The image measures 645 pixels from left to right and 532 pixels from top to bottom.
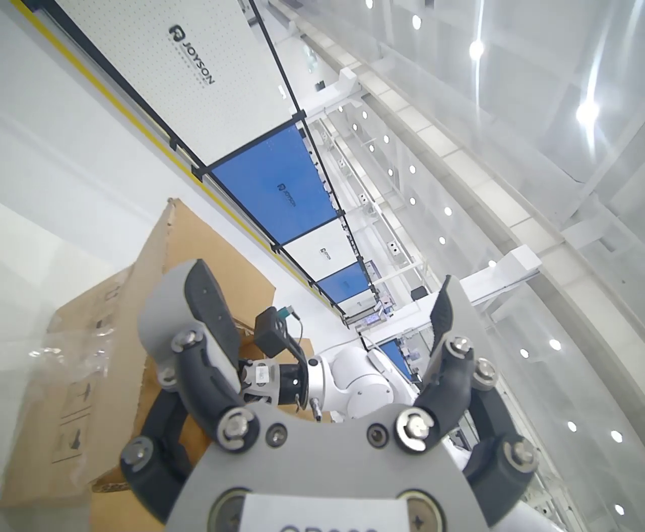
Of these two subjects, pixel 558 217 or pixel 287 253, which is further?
pixel 558 217

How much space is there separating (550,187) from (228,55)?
8.091 metres

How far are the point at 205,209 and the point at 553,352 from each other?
9.619m

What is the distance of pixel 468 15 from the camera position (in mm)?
5692

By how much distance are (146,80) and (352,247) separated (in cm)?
320.7

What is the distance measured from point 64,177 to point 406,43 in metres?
10.956

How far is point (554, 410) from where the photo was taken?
7.173 m

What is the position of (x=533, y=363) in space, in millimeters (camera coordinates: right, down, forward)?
(6804, 3258, 7587)

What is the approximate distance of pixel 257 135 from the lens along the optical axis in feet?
7.126

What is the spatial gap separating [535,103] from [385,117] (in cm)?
545.0

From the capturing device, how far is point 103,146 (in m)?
1.298

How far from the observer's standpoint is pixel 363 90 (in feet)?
32.790

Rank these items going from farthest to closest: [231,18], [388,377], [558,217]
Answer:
1. [558,217]
2. [231,18]
3. [388,377]

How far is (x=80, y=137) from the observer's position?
3.825ft

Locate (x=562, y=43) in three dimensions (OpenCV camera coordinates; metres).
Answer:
(4.885, -4.661, 4.229)

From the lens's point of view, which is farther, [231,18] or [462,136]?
[462,136]

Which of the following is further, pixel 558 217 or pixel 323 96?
pixel 323 96

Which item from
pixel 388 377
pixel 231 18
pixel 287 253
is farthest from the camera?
pixel 287 253

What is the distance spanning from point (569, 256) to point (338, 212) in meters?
6.693

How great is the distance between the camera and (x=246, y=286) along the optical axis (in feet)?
1.562

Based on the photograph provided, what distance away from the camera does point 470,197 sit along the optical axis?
7873 millimetres

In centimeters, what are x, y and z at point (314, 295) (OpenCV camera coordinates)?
(-25.1, 57.2, 461.1)

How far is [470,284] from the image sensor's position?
23.396 feet
